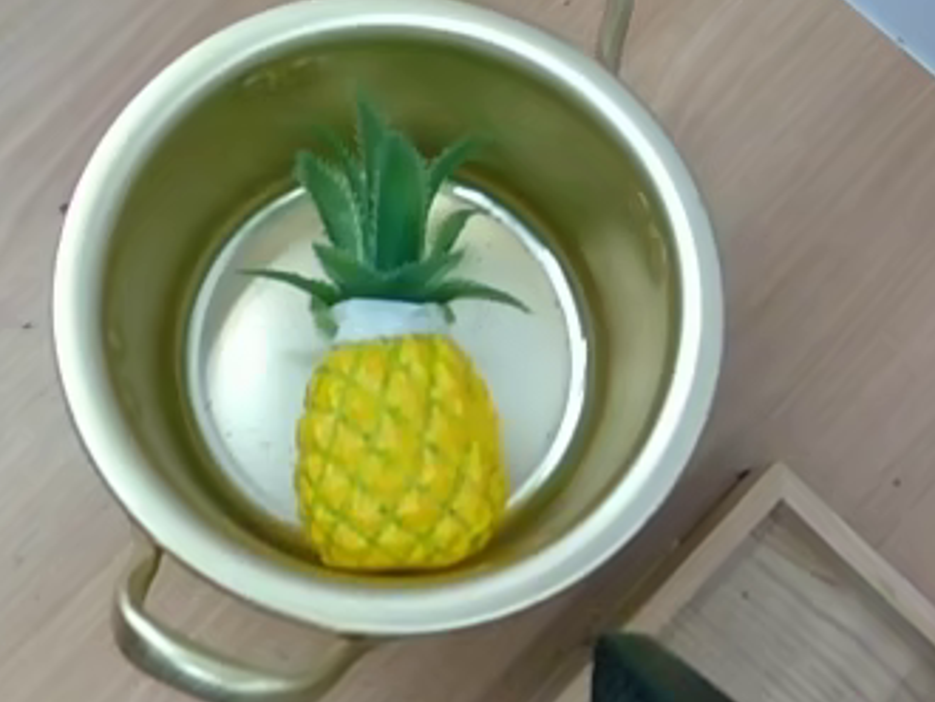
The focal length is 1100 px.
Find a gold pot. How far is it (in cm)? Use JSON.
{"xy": [185, 358], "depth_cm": 32.6}
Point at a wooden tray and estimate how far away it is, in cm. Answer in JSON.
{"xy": [783, 607], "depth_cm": 31.9}
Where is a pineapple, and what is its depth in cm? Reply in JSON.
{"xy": [398, 437], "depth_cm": 27.7}
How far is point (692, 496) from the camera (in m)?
0.334
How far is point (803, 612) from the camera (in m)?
0.319
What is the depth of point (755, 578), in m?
0.320
